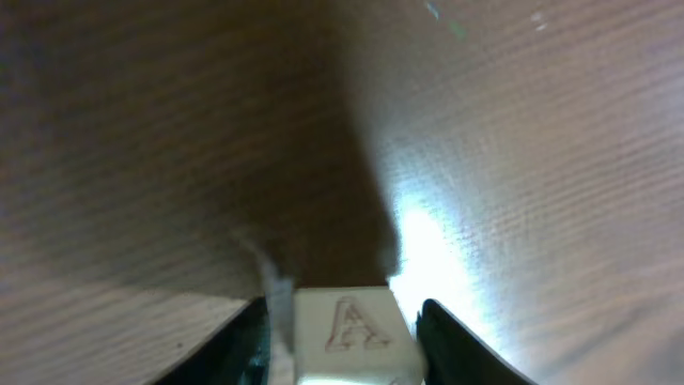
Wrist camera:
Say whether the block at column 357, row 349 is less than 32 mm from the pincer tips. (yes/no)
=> Yes
